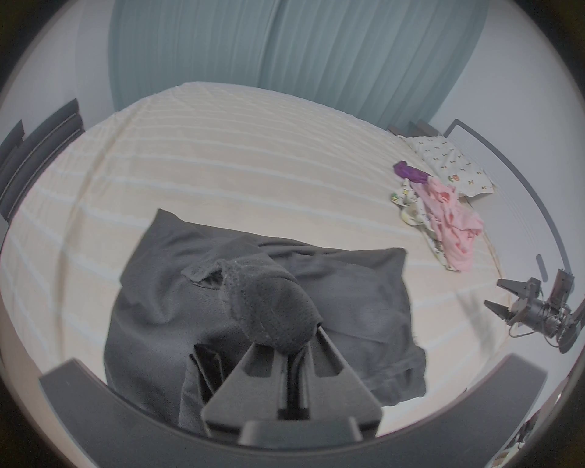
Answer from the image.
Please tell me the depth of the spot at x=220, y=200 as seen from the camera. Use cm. Roughly 21.9 centimetres.
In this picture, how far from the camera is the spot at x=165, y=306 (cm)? Roughly 11.6 centimetres from the viewpoint.
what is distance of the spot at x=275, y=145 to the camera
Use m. The depth is 0.350 metres.
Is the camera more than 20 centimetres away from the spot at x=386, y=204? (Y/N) Y.
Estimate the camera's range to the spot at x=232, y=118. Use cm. The spot at x=232, y=118 sits about 39.1 centimetres away.
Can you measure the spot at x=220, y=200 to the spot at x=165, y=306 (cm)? Estimated: 15.7 centimetres.
